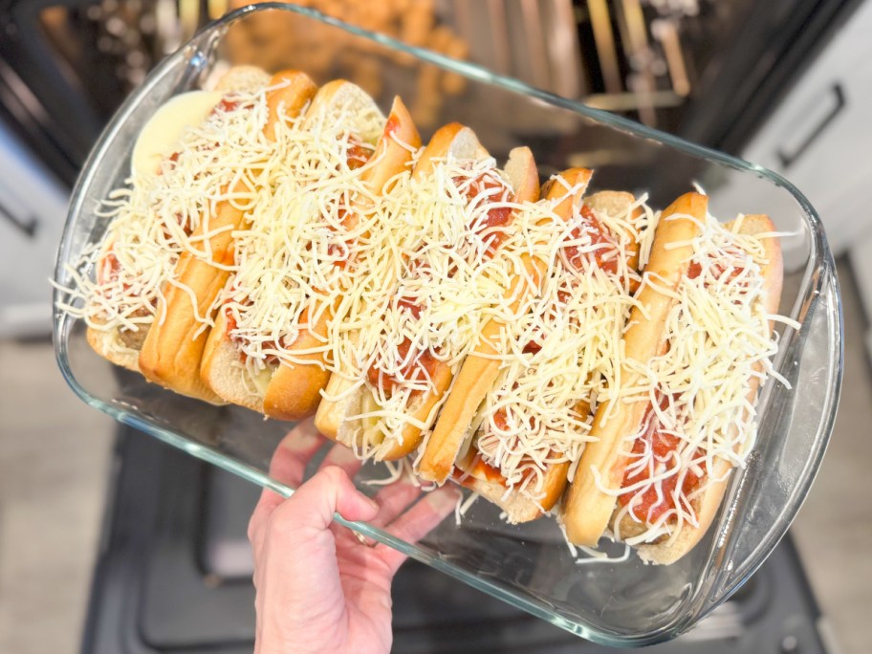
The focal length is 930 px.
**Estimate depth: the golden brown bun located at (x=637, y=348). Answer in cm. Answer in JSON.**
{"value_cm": 41.9}

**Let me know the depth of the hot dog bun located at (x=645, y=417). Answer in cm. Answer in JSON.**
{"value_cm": 42.0}

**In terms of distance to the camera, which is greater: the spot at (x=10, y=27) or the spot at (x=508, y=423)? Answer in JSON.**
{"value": "spot at (x=10, y=27)"}

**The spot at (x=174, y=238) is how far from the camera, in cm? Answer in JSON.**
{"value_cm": 46.3}

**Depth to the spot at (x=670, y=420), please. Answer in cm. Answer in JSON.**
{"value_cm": 41.8}

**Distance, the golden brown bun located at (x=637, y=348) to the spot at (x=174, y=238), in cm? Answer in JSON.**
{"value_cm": 23.2}

